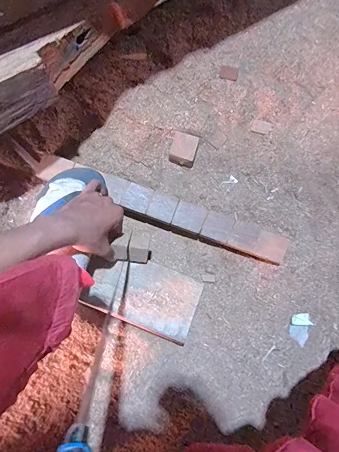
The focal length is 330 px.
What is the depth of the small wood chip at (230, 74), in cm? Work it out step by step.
Opposite edges: (219, 71), (238, 75)
Actual span ≈ 4.3 cm
Apparent span = √((238 − 219)² + (75 − 71)²) = 19 px
Distance = focal length × actual span / apparent span = 330 × 4.3 / 19 = 74.7 cm
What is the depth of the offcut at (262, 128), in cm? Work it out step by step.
Opposite edges: (251, 124), (271, 130)
Actual span ≈ 4.4 cm
Apparent span = √((271 − 251)² + (130 − 124)²) = 21 px
Distance = focal length × actual span / apparent span = 330 × 4.4 / 21 = 69.1 cm
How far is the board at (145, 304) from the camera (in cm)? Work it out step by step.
Opposite edges: (94, 274), (193, 315)
Actual span ≈ 19.4 cm
Apparent span = √((193 − 94)² + (315 − 274)²) = 107 px
Distance = focal length × actual span / apparent span = 330 × 19.4 / 107 = 59.8 cm
